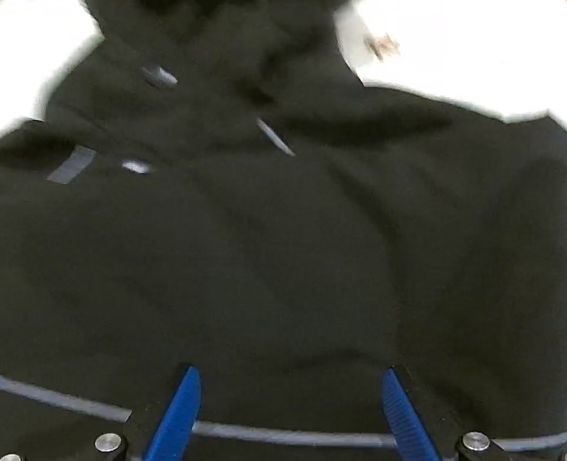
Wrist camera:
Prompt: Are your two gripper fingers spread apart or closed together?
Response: Spread apart

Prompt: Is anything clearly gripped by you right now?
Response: No, nothing is clearly gripped

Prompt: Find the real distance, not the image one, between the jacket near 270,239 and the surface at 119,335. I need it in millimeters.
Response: 86

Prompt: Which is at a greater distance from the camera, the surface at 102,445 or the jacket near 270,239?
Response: jacket near 270,239

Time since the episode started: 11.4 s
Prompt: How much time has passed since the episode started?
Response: 11.4 s

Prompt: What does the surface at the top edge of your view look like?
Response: It is a bright white surface, blurry in the background.

